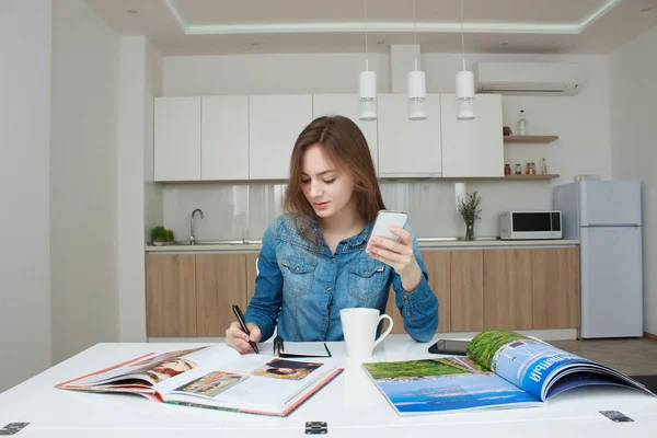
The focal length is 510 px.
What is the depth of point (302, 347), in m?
1.206
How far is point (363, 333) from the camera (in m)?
1.114
